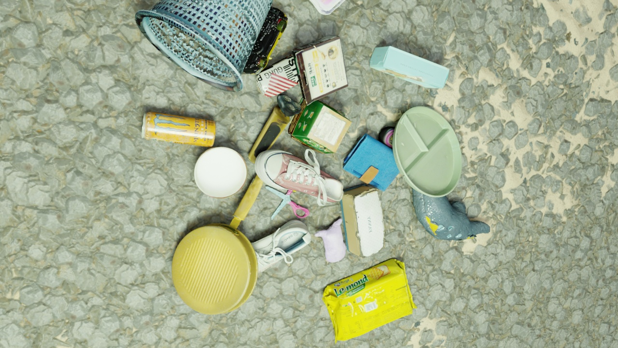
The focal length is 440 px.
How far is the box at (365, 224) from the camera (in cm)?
110.0
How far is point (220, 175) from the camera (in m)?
0.941
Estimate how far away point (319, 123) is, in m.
0.947
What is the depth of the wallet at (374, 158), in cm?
108.2
